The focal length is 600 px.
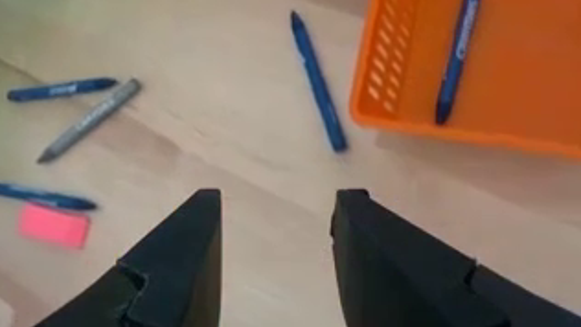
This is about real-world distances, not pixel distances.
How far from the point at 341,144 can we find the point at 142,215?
128 millimetres

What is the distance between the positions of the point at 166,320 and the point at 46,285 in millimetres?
344

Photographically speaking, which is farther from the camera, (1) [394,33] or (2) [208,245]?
(1) [394,33]

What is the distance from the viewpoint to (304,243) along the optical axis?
0.326 m

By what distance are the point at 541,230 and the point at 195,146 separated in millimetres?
188

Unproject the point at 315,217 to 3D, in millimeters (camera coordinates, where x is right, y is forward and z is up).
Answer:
(12, 327, -28)

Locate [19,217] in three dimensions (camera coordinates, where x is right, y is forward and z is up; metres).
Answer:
(-0.181, 0.384, -0.036)

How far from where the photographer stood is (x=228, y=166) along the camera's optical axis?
0.347 m

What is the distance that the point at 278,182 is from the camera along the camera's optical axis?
1.102 feet

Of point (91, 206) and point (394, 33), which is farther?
point (91, 206)

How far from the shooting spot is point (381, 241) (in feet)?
0.282

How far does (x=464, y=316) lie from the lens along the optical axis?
6.7cm

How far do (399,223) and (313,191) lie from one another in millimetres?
236

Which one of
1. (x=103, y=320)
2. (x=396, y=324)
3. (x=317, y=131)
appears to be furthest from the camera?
(x=317, y=131)

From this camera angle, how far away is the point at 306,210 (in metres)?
0.329

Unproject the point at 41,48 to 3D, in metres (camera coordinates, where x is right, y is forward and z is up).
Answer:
(-0.179, 0.406, 0.082)

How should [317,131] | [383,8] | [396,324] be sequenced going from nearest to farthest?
1. [396,324]
2. [383,8]
3. [317,131]

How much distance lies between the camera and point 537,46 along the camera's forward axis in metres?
0.305

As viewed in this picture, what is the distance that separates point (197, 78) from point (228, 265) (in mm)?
115

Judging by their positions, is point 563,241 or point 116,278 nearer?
point 116,278

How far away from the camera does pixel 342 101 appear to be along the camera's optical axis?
1.092 ft

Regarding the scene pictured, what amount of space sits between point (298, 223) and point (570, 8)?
17.5 cm

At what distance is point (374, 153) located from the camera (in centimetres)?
32.3
